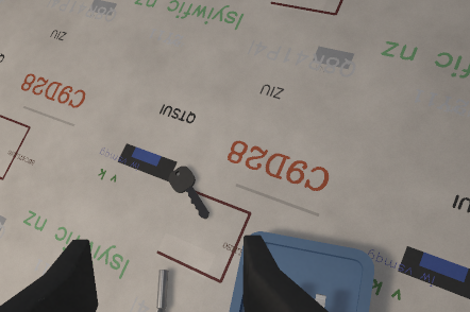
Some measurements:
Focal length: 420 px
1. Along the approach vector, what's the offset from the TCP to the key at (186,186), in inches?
Roughly 8.6 in
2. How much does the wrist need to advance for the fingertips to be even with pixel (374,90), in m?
Roughly 0.226 m
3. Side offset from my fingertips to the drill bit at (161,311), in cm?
Left by 2.0 cm
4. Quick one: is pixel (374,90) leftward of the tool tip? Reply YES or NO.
NO
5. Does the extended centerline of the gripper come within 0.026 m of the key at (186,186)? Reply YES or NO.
NO
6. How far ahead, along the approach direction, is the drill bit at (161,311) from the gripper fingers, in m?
Roughly 0.163 m
